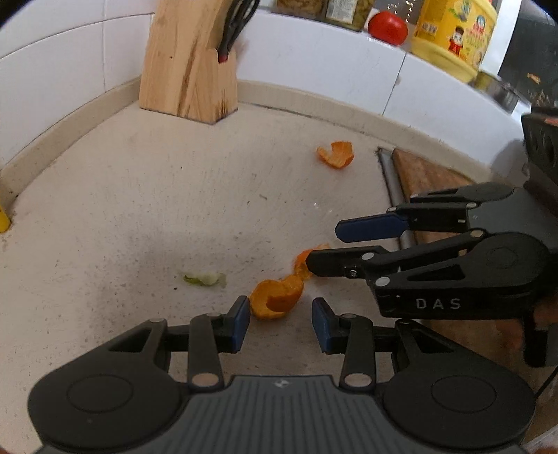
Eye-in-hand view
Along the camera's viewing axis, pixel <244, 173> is 267 millimeters out.
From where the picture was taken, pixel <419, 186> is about 279 millimeters away.
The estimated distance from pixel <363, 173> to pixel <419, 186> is 74 millimeters.
